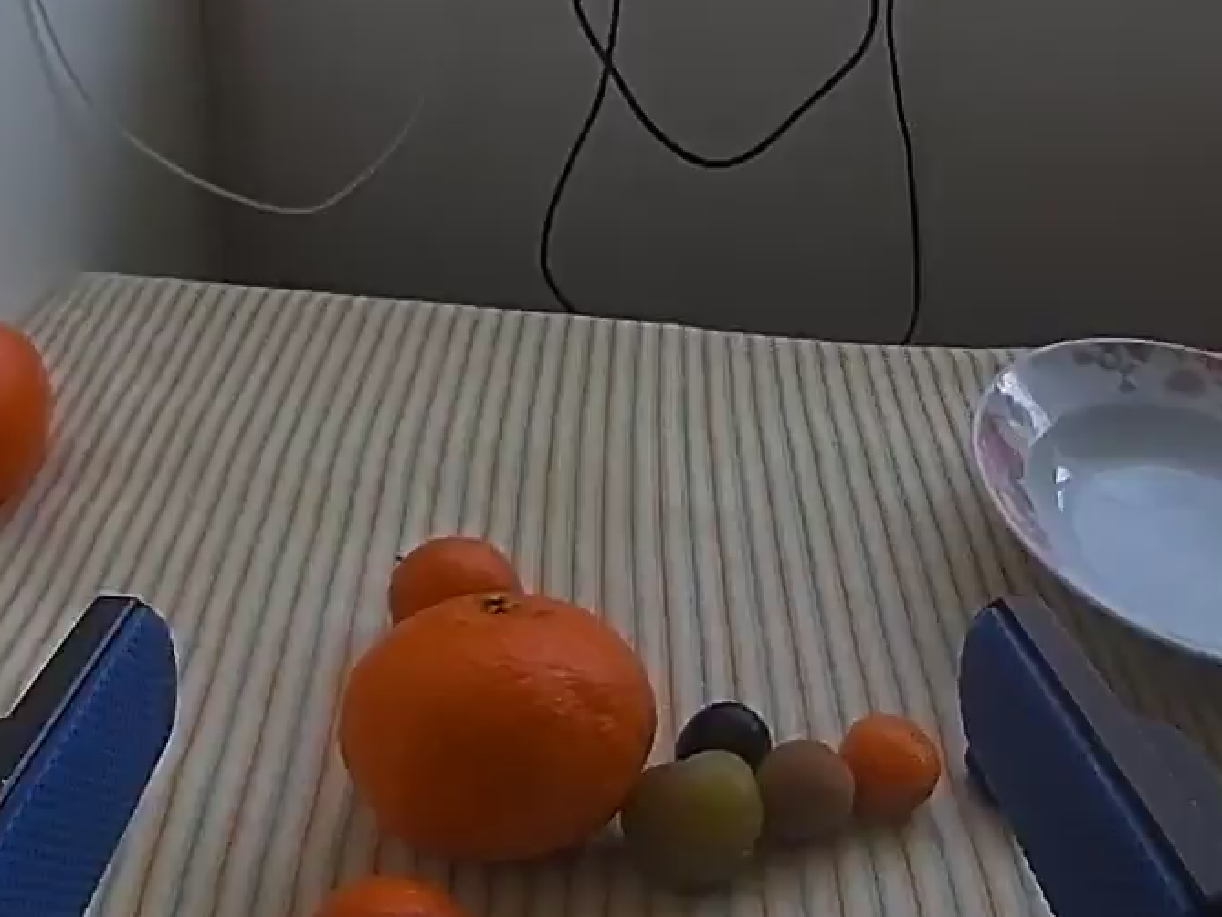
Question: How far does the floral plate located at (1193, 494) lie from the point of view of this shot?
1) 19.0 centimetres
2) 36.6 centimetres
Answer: 2) 36.6 centimetres

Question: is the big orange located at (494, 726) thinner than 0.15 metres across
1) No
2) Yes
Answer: 2) Yes

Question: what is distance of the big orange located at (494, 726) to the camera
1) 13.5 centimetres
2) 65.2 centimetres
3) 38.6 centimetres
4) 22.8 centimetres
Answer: 4) 22.8 centimetres

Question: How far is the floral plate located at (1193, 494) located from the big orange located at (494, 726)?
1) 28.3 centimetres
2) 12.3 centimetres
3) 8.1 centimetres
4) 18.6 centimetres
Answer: 1) 28.3 centimetres

